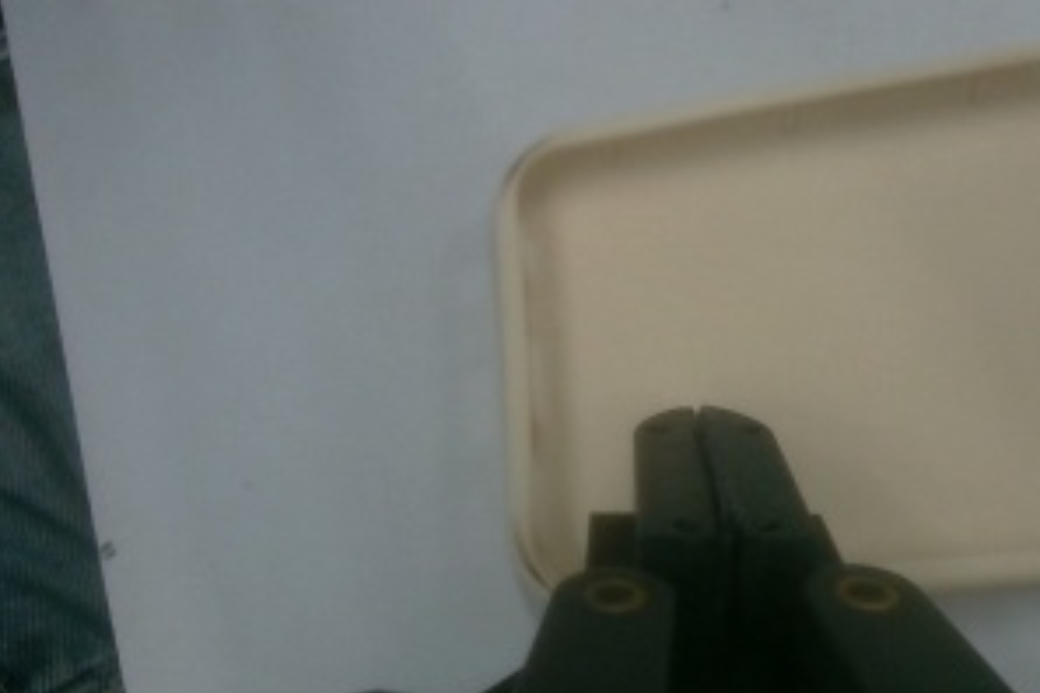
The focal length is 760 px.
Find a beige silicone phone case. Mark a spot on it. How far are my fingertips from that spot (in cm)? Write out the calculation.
Where the fingertips would meet: pixel (689, 464), depth ~ 11.2 cm
Beige silicone phone case: pixel (1003, 271), depth ~ 12.3 cm
Forward = object depth - fingertip depth = 12.3 - 11.2 = 1.1 cm
Right of the fingertips ~ 5.2 cm
Down from the fingertips ~ -3.1 cm
Total distance = sqrt(forward**2 + right**2 + down**2) = sqrt(1.1**2 + 5.2**2 + (-3.1)**2) = 6.2 cm
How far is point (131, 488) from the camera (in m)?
0.14
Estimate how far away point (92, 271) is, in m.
0.15
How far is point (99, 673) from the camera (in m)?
0.19
